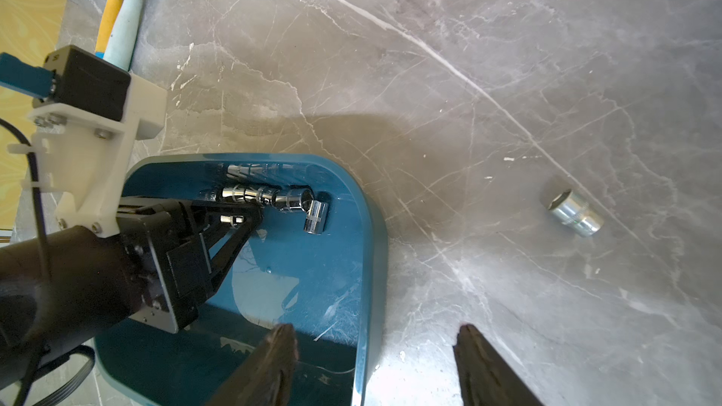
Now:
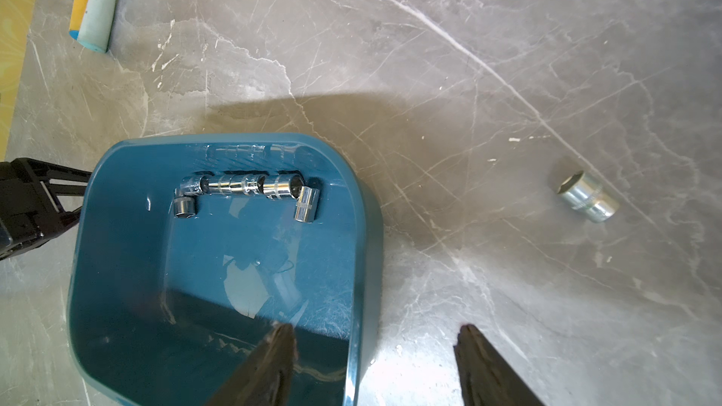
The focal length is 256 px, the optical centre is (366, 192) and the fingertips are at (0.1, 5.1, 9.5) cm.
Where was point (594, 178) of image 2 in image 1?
[581, 195]
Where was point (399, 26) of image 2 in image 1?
[403, 53]
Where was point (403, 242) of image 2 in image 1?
[406, 253]
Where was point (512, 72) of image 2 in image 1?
[506, 97]
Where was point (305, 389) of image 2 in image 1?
[313, 393]
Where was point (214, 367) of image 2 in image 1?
[226, 372]
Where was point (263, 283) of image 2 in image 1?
[273, 291]
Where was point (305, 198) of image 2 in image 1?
[314, 211]
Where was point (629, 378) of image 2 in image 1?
[618, 383]
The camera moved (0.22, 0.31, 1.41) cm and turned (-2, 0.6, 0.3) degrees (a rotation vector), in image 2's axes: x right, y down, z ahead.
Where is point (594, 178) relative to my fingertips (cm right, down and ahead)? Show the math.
Same point in image 1: (581, 195)
Lens distortion: small
With the camera's turn undone = (581, 195) rotated by (2, -0.6, -0.3) degrees = (577, 185)
Disparity in x = 577 - 594 = -17 px
Pixels from centre = 577 - 366 = 211 px
Depth = (focal length * move right - pixels from centre * move ahead) / disparity = (256 * 0.22 - 211 * 1.41) / (-17) = (56.32 - 297.51) / (-17) = -241.19 / (-17) = 14.2 cm
Right of the camera = (x - centre x) * depth / focal length = (594 - 366) * 14.2 / 256 = 12.6 cm
Down from the camera = (y - centre y) * depth / focal length = (178 - 192) * 14.2 / 256 = -0.8 cm
From the fingertips = (right, down, depth) - fingertips = (12.6, -0.8, 14.2) - (0.1, 5.1, 9.5) = (12.5, -5.9, 4.7) cm
Would the fingertips close on that exact spot? no
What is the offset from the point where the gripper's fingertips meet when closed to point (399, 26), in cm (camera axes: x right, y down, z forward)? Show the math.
Same point in image 1: (403, 53)
Lens distortion: small
With the camera's turn undone = (403, 53) rotated by (2, -0.6, -0.3) degrees = (400, 41)
Disparity in y = 41 - 26 = 15 px
Pixels from centre = 41 - 192 = -151 px
Depth = (focal length * move down - pixels from centre * move ahead) / disparity = (256 * 0.31 - (-151) * 1.41) / 15 = (79.36 - (-212.91)) / 15 = 292.27 / 15 = 19.5 cm
Right of the camera: about 2.6 cm
Down from the camera: about -11.9 cm
From the fingertips = (right, down, depth) - fingertips = (2.6, -11.9, 19.5) - (0.1, 5.1, 9.5) = (2.5, -17.0, 10.0) cm
Would the fingertips close on that exact spot? no
